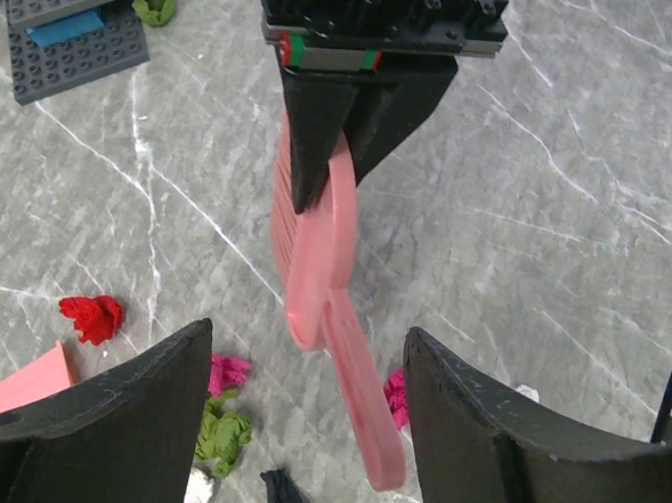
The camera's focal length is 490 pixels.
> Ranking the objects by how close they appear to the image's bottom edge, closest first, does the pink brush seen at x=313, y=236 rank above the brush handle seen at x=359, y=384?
no
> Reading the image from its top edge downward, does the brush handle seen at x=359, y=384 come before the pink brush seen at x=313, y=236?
no
